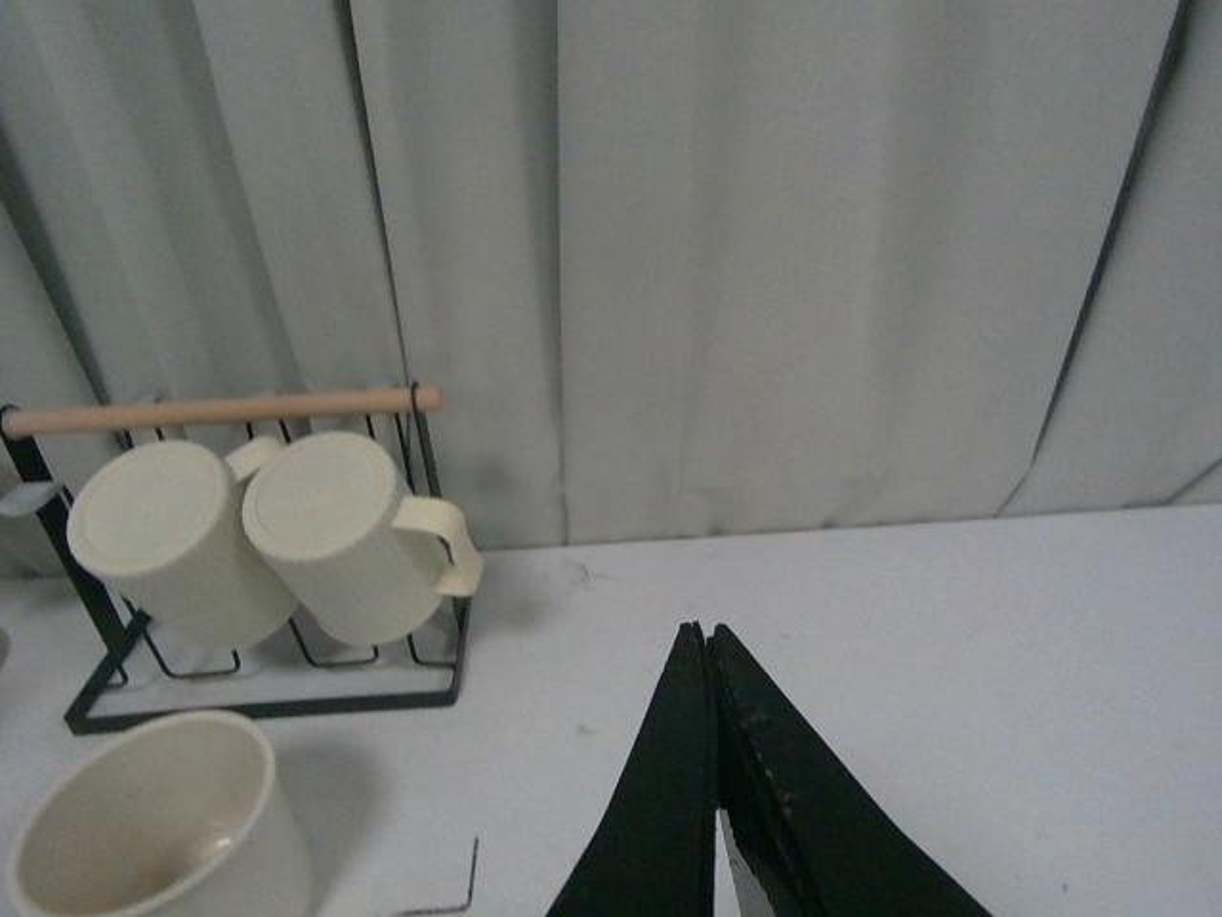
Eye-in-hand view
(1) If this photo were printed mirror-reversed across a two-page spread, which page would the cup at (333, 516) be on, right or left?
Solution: right
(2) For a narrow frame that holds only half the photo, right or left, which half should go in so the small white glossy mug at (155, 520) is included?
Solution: left
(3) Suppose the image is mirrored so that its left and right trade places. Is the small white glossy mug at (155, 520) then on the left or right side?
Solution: right
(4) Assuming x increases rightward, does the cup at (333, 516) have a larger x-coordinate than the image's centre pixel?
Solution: no
